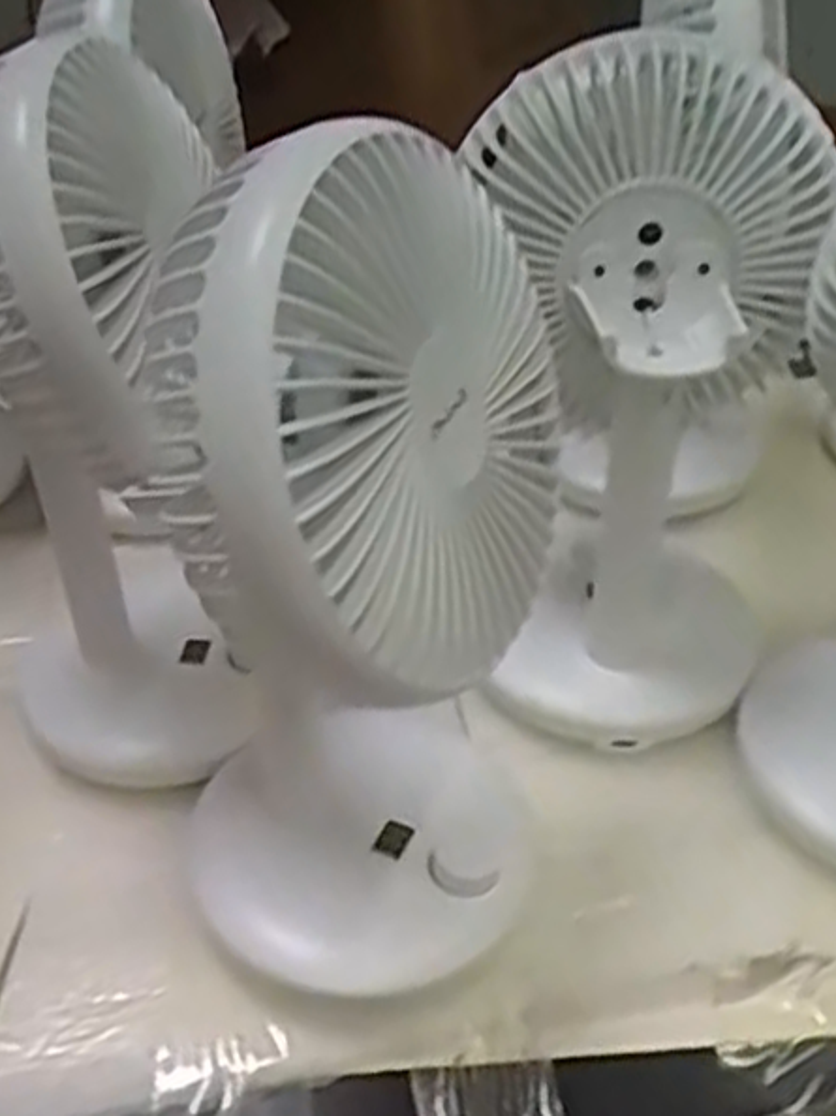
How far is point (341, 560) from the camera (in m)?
0.269
